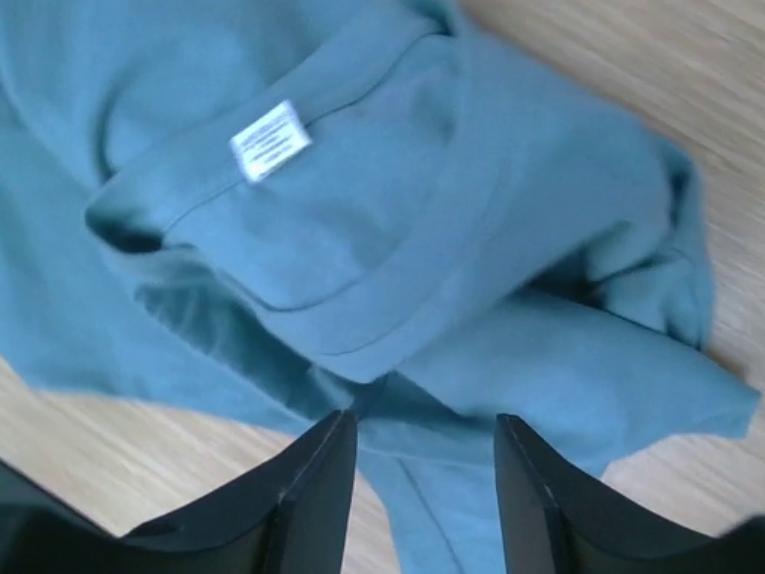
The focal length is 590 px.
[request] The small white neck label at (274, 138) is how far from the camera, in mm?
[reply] 212 mm
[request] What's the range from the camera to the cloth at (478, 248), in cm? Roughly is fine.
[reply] 21 cm
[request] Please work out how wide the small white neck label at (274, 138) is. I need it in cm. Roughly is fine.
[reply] 2 cm
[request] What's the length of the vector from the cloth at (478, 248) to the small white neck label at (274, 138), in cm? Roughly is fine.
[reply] 8 cm
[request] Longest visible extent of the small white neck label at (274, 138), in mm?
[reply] 27 mm
